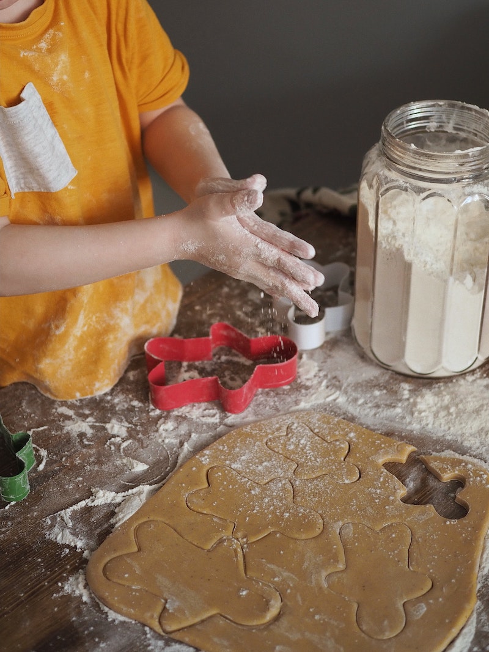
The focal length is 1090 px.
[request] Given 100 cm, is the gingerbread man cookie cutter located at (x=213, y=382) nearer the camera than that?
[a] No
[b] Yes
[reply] b
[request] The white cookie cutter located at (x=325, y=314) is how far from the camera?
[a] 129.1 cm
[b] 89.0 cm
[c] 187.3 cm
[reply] b
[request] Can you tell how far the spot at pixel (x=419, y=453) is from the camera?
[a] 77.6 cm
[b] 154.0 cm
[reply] a
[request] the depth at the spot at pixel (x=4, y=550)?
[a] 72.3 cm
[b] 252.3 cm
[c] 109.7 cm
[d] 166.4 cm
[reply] a
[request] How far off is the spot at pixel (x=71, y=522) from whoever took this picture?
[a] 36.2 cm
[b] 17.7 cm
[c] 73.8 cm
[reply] c
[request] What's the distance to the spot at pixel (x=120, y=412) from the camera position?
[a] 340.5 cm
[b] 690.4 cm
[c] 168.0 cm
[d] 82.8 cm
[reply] d
